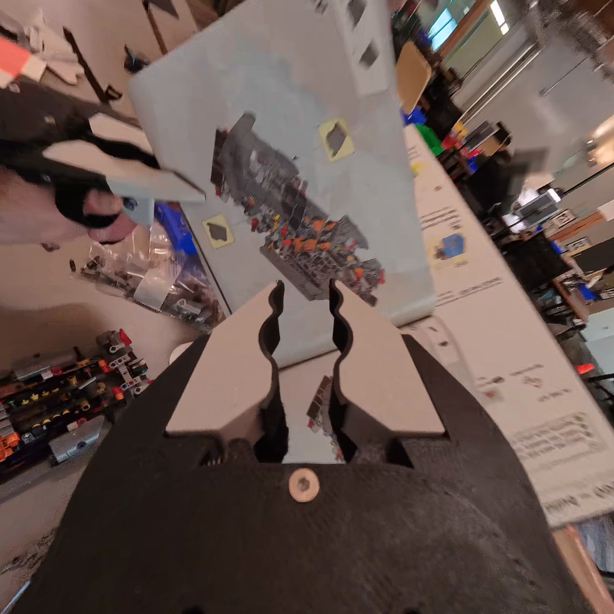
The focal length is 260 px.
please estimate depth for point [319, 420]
24 cm
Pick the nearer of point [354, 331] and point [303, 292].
point [354, 331]
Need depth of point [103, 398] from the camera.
31 cm
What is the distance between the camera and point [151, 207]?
22 cm
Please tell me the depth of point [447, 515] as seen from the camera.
5 cm
